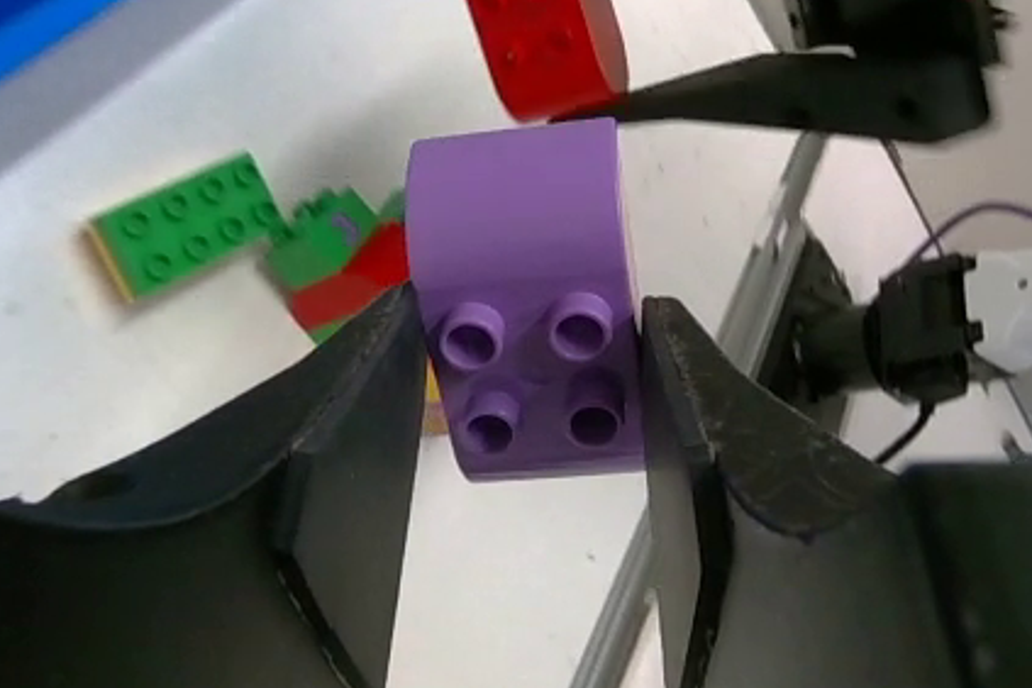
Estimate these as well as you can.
What's the actual width across the green lego near (181, 228)? Tell me briefly.
Best guess: 3.2 centimetres.
The length of the green lego near (181, 228) is what? Answer in a sentence.
I'd put the green lego near (181, 228) at 6.4 centimetres.
The green lego near (181, 228) — depth? Tell me briefly.
About 33.7 centimetres from the camera.
